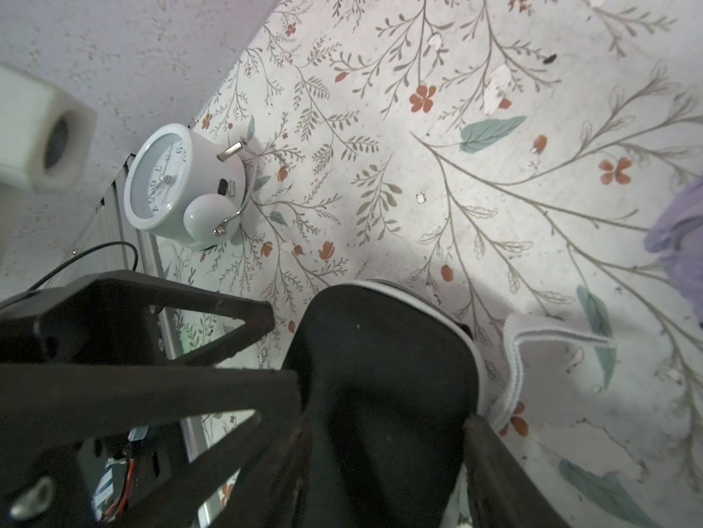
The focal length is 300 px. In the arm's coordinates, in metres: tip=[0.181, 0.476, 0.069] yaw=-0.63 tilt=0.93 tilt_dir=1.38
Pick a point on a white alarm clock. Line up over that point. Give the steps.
White alarm clock: at (186, 183)
Spot straight below the gripper: (415, 426)
Error right in the picture ≈ -0.159 m
Error up in the picture ≈ 0.135 m
Picture right, in the arm's axes = (cos(yaw), sin(yaw)) = (cos(-0.63), sin(-0.63)) = (0.808, -0.589)
Picture up, in the arm's axes = (-sin(yaw), cos(yaw)) = (0.589, 0.808)
Move = error right × picture right + error up × picture up = -0.159 × (0.808, -0.589) + 0.135 × (0.589, 0.808) = (-0.049, 0.203) m
New position = tip + move = (0.181, 0.476) + (-0.049, 0.203) = (0.132, 0.679) m
Length of the move = √((-0.049)² + 0.203²) = 0.209 m
Lined up before the move (within 0.02 m)? 0.209 ≥ 0.02, so no
